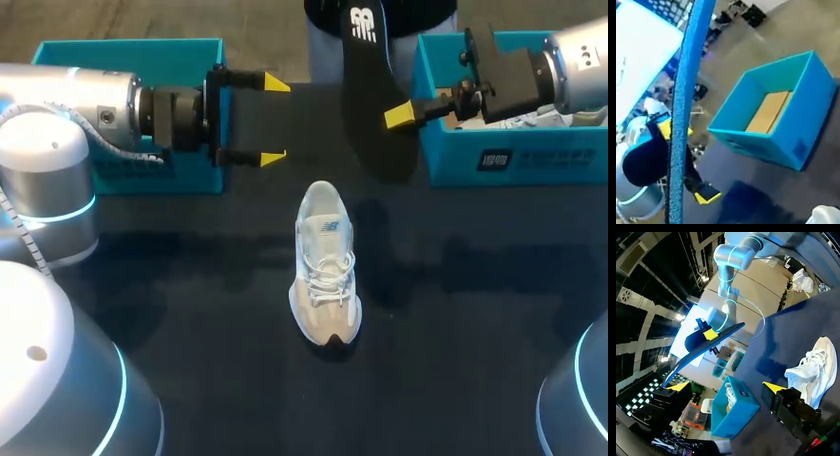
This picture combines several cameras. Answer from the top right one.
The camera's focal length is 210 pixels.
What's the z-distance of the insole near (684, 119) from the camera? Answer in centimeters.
8.1
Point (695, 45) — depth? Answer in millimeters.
79
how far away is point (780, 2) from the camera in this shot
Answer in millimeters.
5044
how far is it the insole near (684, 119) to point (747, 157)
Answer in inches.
25.9
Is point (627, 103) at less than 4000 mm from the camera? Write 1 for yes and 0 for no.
1
